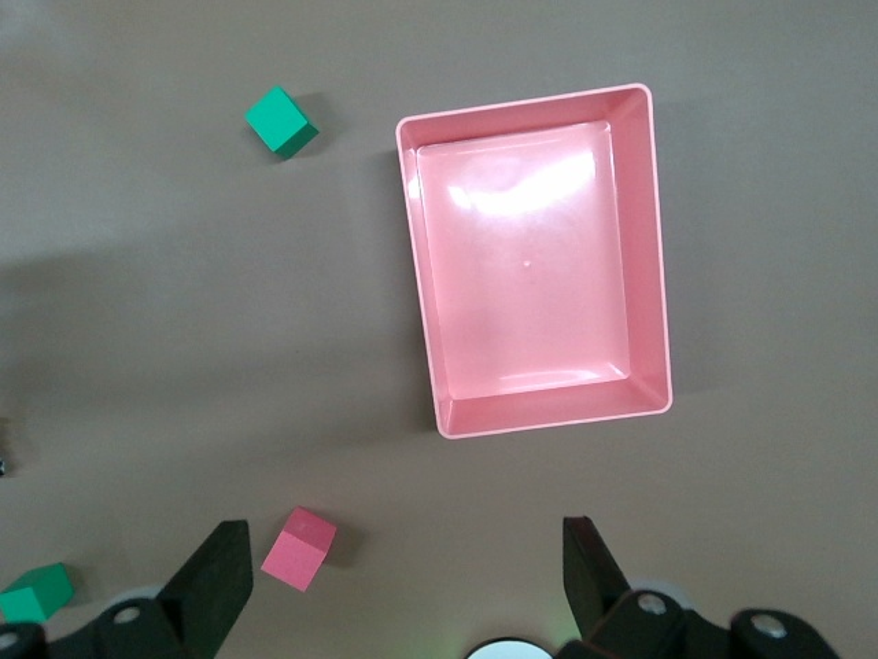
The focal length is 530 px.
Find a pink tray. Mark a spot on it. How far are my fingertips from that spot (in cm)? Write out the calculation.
Where the fingertips would meet: pixel (406, 525), depth ≈ 16.4 cm
Pink tray: pixel (531, 195), depth ≈ 60.1 cm
Ahead = object depth - fingertip depth = 60.1 - 16.4 = 43.7 cm
Right of the fingertips ≈ 11.2 cm
Down from the fingertips ≈ -21.4 cm
Distance = sqrt(ahead^2 + right^2 + down^2) = sqrt(43.7^2 + 11.2^2 + (-21.4)^2) = 49.9 cm
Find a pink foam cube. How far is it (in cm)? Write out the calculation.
Position in the image: (297, 555)
Edges: (278, 536), (322, 561)
Apparent size = sqrt((322 - 278)^2 + (561 - 536)^2) = 51 px
Actual size ≈ 6.0 cm
Distance from the camera = focal length * actual size / apparent size = 530 * 6.0 / 51 = 62.4 cm
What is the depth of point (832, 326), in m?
0.618
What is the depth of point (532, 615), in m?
0.699
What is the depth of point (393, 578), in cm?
69.5
